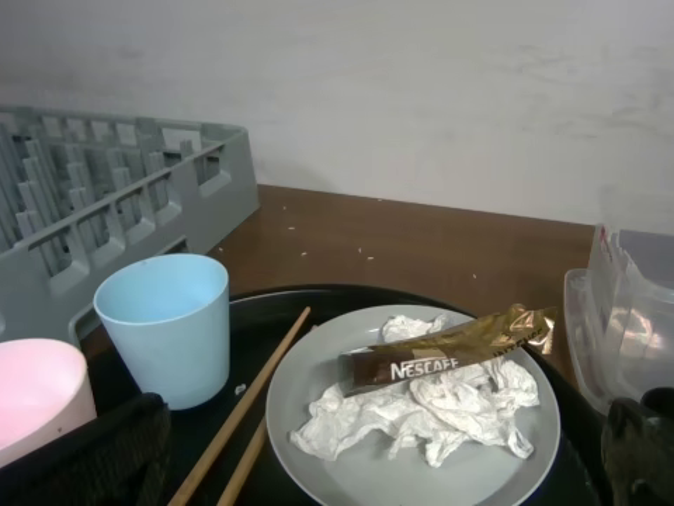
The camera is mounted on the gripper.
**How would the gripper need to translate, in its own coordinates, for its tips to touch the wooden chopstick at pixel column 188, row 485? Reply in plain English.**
About 10.8 cm to the left, 14.9 cm down and 10.0 cm forward.

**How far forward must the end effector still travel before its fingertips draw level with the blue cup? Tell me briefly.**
20.2 cm along the approach axis.

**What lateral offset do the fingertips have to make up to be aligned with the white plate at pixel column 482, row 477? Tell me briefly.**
From here, 5.7 cm to the right.

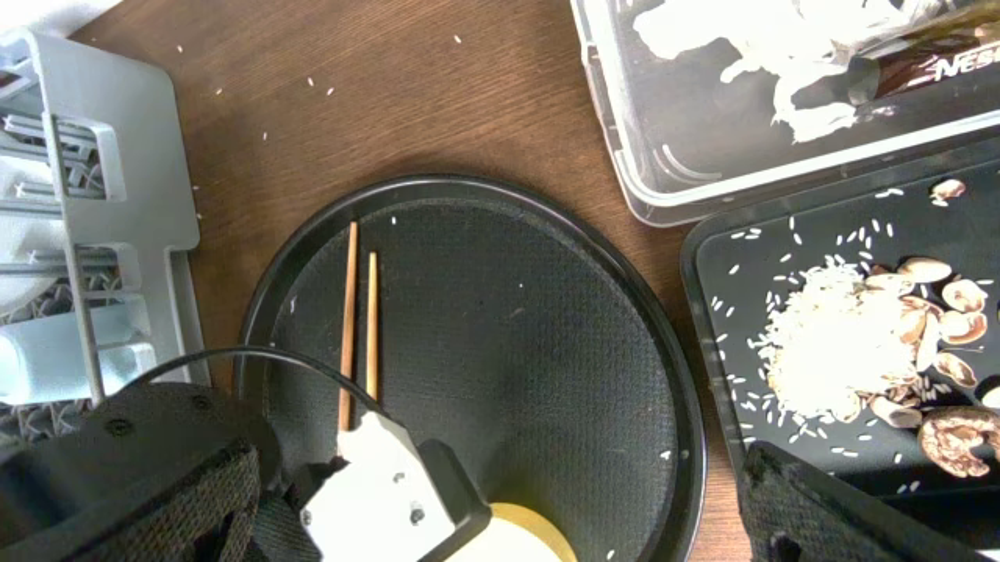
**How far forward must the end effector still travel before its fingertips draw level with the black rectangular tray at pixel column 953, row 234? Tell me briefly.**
18.1 cm along the approach axis.

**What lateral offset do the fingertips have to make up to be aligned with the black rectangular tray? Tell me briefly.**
From here, 24.1 cm to the right.

